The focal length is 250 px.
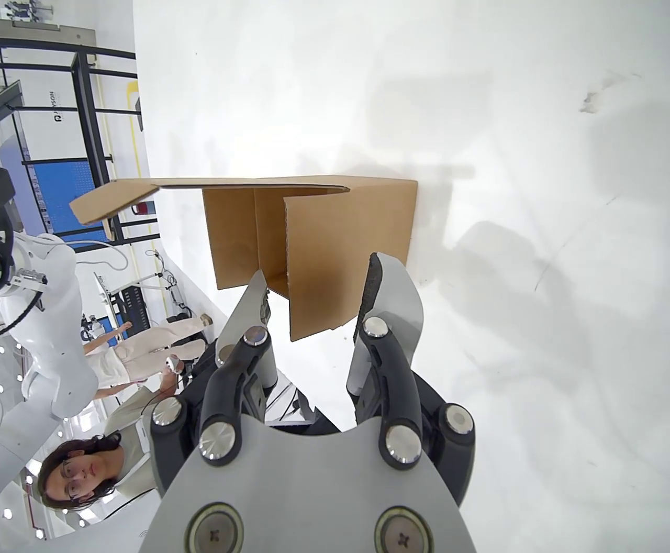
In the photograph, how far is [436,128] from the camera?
0.506 feet

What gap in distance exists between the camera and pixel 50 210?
2576 millimetres

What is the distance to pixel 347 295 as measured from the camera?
0.456ft

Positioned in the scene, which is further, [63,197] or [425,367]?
[63,197]

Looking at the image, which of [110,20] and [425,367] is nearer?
[425,367]

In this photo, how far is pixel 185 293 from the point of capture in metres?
2.380

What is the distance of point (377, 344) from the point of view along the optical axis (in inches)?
3.27

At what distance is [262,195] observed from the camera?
16.4 cm

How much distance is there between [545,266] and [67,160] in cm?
396.7

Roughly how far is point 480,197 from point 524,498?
9.06 inches

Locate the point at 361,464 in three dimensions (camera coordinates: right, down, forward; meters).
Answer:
(0.009, 0.045, 0.054)

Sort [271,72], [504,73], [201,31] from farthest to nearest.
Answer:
[201,31] → [271,72] → [504,73]

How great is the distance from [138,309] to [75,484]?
188.2 centimetres

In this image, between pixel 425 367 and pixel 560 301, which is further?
pixel 425 367

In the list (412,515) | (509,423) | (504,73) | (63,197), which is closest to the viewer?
(412,515)

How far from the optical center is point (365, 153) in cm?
19.4

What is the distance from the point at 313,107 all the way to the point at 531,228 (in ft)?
0.619

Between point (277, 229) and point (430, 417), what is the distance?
0.142m

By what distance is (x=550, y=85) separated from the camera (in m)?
0.111

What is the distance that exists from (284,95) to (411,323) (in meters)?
0.239

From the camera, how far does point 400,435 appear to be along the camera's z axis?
0.057 metres

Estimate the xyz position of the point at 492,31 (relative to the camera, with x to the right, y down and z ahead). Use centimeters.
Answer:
(9.1, -12.2, 12.0)

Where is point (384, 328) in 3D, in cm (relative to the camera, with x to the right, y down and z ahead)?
(2.2, 2.3, 8.9)
